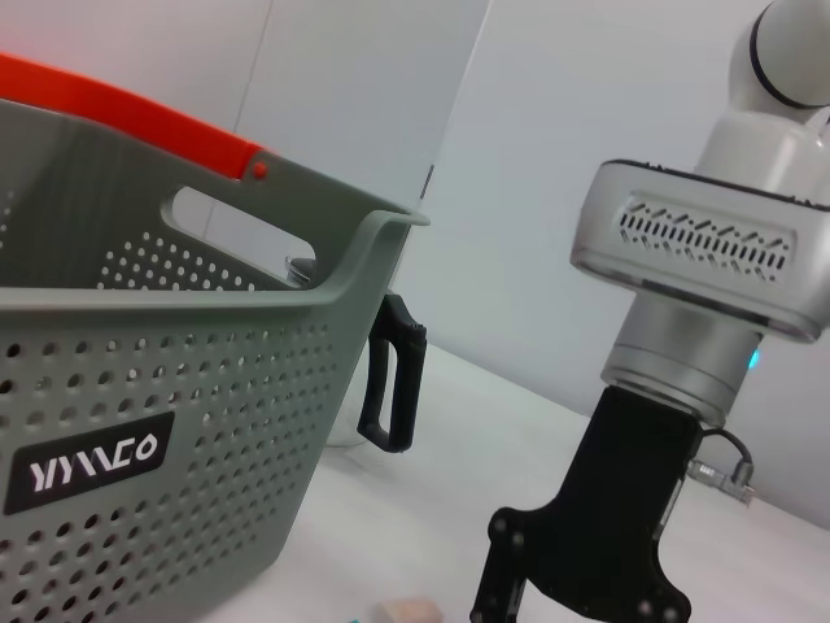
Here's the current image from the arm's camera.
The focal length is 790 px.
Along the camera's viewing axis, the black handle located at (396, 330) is 21.1 inches out.
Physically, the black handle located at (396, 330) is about 4.1 inches in length.
